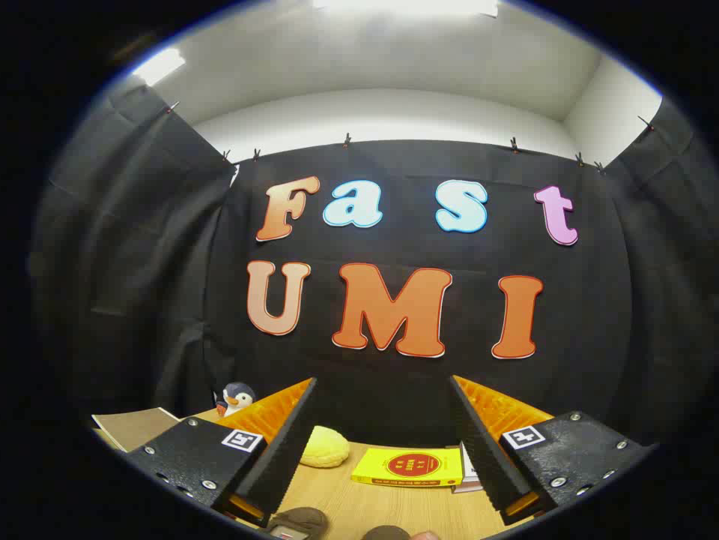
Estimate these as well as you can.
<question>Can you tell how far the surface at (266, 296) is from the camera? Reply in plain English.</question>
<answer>Roughly 96.1 cm from the viewpoint.</answer>
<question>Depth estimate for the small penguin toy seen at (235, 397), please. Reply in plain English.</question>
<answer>Estimated at 56.1 cm.</answer>
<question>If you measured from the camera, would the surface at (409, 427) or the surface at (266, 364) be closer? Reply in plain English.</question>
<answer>the surface at (409, 427)</answer>
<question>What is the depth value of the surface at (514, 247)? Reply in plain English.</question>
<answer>Roughly 74.1 cm from the viewpoint.</answer>
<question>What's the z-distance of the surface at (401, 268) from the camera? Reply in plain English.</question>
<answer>The depth is 82.9 cm.</answer>
